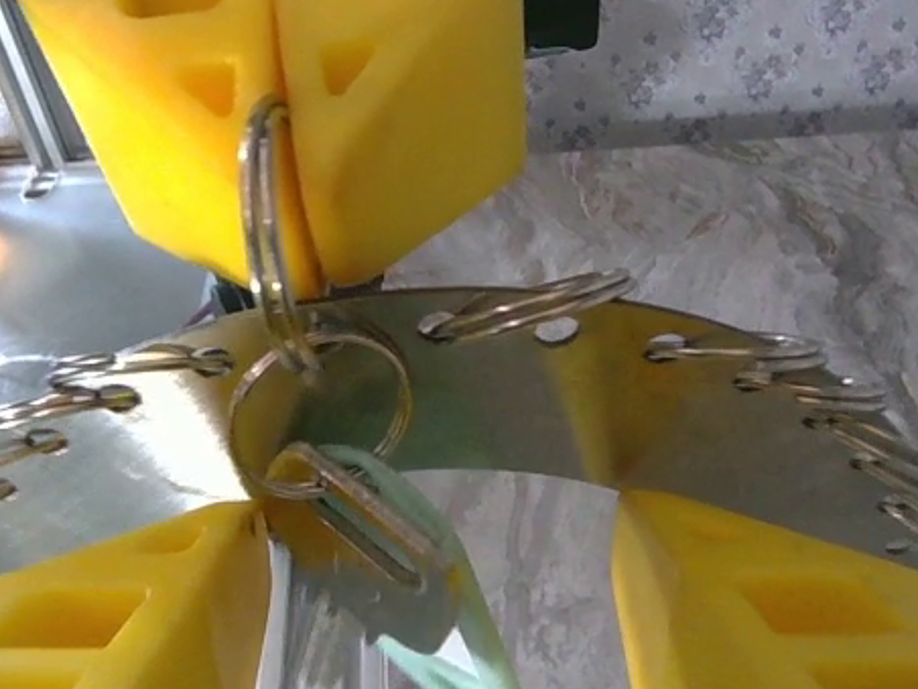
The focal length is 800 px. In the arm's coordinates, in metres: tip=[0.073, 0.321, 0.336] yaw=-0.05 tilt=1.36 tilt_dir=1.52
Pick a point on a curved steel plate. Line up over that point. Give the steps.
Curved steel plate: pixel (594, 397)
Spot straight below the gripper: (442, 535)
Offset right in the picture ≈ 0.016 m
Offset up in the picture ≈ 0.002 m
Picture right, in the arm's axes = (cos(yaw), sin(yaw)) = (cos(-0.05), sin(-0.05)) = (0.999, -0.050)
Picture up, in the arm's axes = (-sin(yaw), cos(yaw)) = (0.050, 0.999)
Move = offset right × picture right + offset up × picture up = 0.016 × (0.999, -0.050) + 0.002 × (0.050, 0.999) = (0.016, 0.001) m
Target = tip + move = (0.073, 0.321) + (0.016, 0.001) = (0.089, 0.322) m
Length of the move = √(0.016² + 0.001²) = 0.016 m
Already lined up (within 0.02 m)? 0.016 < 0.02, so yes
